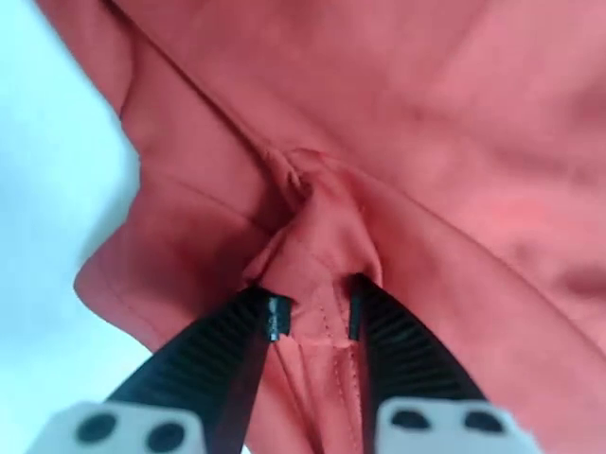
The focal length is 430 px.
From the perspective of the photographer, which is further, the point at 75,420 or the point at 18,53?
the point at 18,53

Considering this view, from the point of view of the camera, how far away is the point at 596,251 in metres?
0.126

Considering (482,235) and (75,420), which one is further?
(482,235)

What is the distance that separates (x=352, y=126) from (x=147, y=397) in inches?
3.15

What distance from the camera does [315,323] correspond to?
0.416 ft

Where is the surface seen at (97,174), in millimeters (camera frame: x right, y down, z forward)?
(-55, -13, 118)

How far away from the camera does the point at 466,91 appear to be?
0.113 meters

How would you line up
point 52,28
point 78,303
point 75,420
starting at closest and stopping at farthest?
point 75,420 → point 52,28 → point 78,303

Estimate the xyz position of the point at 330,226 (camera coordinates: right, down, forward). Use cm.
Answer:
(0.9, 0.2, 11.9)

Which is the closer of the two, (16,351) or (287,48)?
(287,48)

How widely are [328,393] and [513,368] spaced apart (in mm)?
60

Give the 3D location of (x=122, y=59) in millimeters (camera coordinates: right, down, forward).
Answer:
(-43, -39, 105)

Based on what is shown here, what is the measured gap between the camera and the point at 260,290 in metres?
0.121

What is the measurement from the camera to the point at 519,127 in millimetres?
116

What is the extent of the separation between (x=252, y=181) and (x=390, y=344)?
0.055m

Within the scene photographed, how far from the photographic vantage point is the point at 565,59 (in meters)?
0.111

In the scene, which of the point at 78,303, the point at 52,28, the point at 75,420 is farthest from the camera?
the point at 78,303

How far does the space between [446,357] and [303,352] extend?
0.052 metres

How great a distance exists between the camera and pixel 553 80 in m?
0.113

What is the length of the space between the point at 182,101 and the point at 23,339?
0.091 m

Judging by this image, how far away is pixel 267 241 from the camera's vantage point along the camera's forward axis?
12.4cm

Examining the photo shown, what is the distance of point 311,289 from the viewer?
0.124 m

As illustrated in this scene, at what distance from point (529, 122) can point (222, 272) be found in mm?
95
